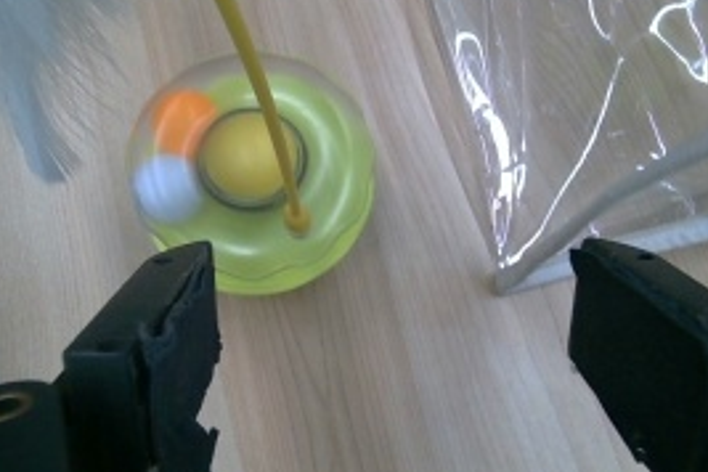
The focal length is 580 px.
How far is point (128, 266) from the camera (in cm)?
23.4
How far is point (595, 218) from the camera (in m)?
0.260
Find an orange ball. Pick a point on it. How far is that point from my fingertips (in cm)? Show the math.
Where the fingertips would meet: at (392, 269), depth ≈ 11.2 cm
Orange ball: at (184, 112), depth ≈ 19.7 cm
Forward = object depth - fingertip depth = 19.7 - 11.2 = 8.5 cm
Right of the fingertips ≈ -6.4 cm
Down from the fingertips ≈ -4.9 cm
Distance = √(forward² + right² + down²) = √(8.5² + (-6.4)² + (-4.9)²) = 11.7 cm
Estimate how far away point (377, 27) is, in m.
0.279
